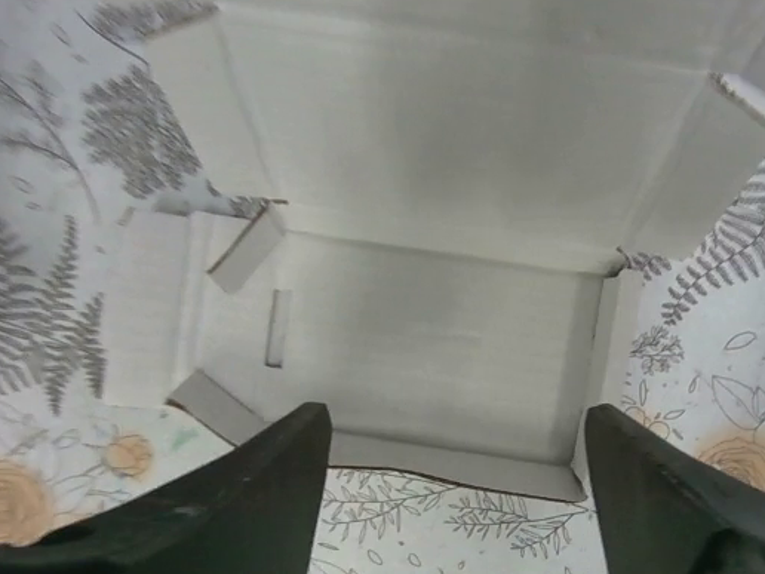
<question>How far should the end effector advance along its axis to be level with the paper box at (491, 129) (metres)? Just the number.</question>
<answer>0.067</answer>
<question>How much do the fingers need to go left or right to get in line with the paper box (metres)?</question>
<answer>0.009 right</answer>
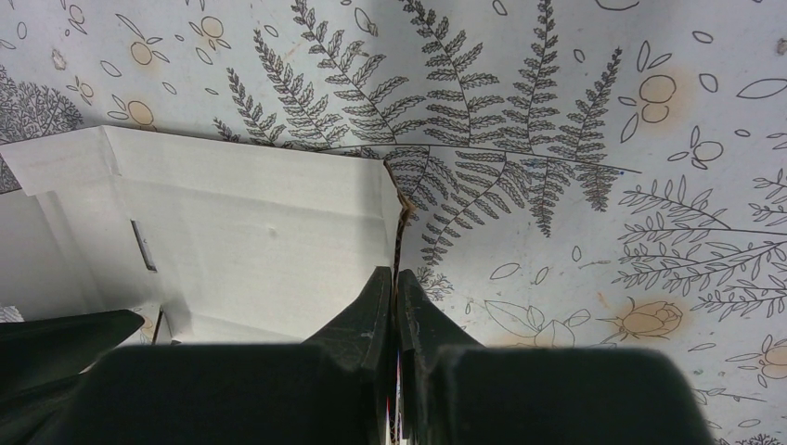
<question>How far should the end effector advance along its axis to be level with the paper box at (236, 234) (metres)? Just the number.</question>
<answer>0.028</answer>
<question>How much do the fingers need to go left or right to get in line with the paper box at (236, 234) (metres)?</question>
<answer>0.070 left</answer>
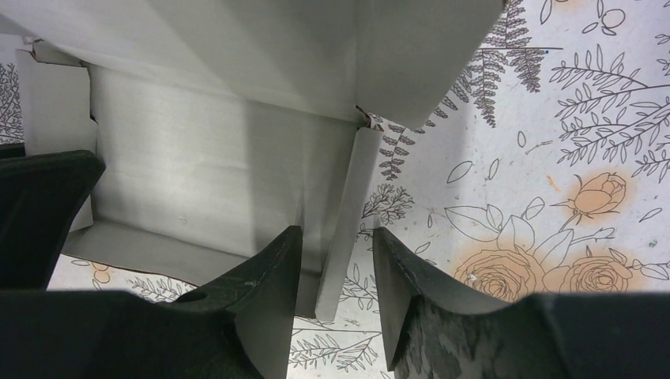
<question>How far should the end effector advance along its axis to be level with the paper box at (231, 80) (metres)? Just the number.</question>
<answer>0.037</answer>
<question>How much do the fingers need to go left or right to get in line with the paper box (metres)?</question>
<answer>0.041 left</answer>
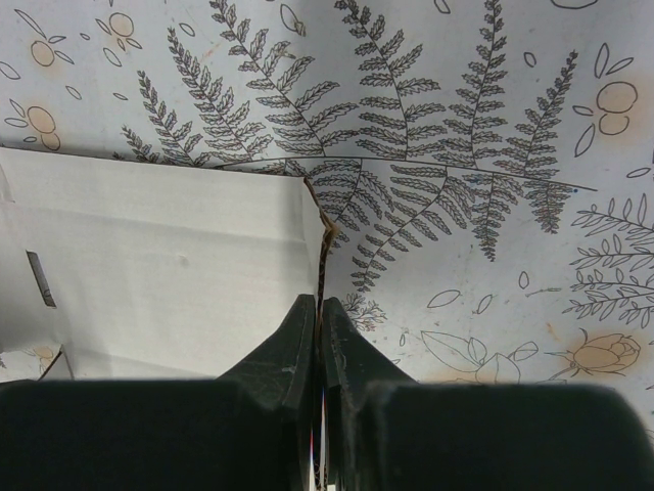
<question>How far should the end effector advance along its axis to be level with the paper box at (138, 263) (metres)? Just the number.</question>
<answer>0.028</answer>
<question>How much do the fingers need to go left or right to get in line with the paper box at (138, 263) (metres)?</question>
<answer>0.073 left</answer>
